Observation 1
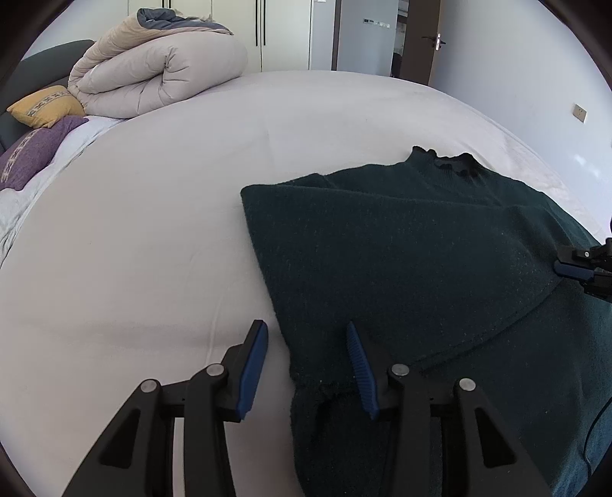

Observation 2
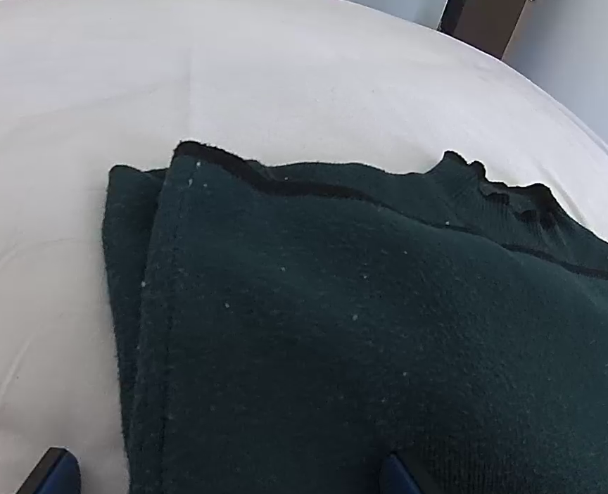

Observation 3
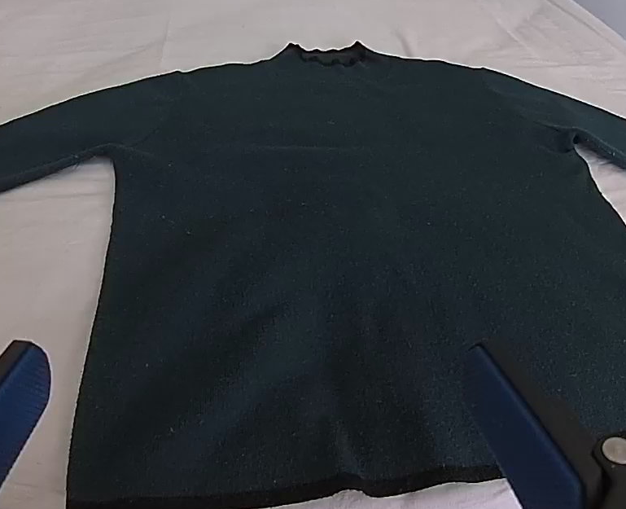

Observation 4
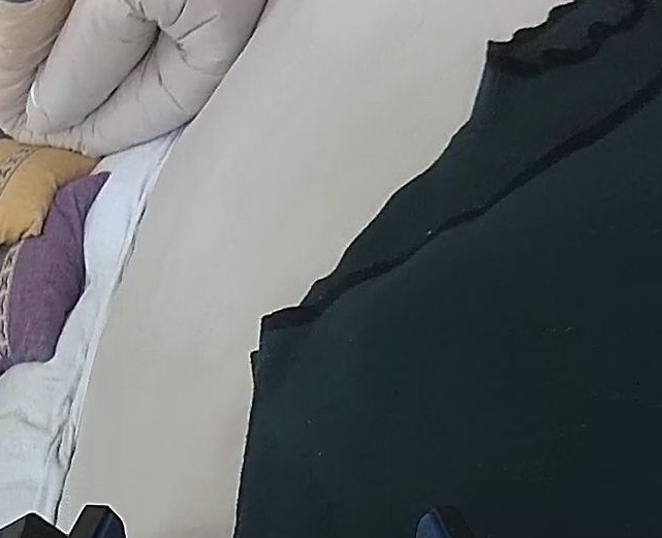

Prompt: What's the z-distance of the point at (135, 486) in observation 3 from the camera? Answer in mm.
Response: 243 millimeters

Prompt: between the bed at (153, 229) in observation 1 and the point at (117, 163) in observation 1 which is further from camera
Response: the point at (117, 163) in observation 1

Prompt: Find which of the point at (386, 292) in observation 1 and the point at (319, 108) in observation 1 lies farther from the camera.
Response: the point at (319, 108) in observation 1

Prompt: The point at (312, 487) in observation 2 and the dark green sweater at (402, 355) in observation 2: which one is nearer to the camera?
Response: the point at (312, 487) in observation 2

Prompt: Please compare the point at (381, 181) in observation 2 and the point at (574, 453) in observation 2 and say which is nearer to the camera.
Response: the point at (574, 453) in observation 2

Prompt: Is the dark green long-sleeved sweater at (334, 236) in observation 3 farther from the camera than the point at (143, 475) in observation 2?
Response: yes

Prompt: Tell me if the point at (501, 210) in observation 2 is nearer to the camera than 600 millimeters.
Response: yes

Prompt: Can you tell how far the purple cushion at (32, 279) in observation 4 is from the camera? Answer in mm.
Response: 1104 millimeters

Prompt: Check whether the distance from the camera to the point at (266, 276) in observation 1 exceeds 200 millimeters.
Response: no

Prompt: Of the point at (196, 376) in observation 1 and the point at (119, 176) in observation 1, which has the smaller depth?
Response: the point at (196, 376) in observation 1

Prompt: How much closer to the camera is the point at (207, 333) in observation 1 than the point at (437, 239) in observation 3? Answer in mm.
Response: 261 millimeters

